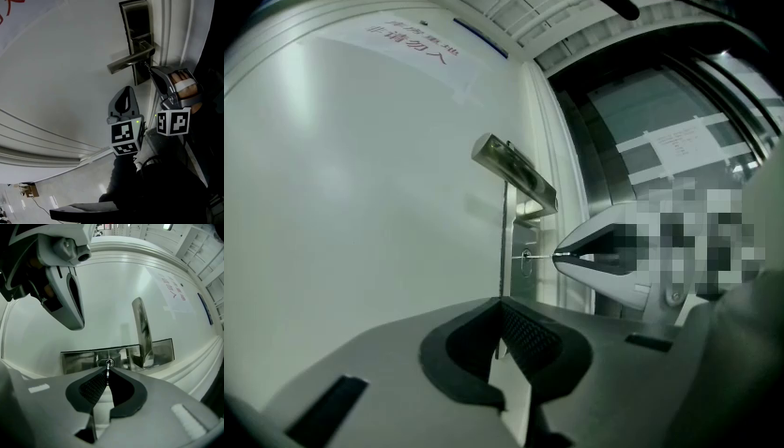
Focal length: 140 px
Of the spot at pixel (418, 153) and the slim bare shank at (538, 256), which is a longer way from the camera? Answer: slim bare shank at (538, 256)
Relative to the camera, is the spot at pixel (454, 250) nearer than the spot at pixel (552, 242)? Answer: yes
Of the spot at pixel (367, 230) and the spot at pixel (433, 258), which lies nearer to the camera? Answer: spot at pixel (367, 230)
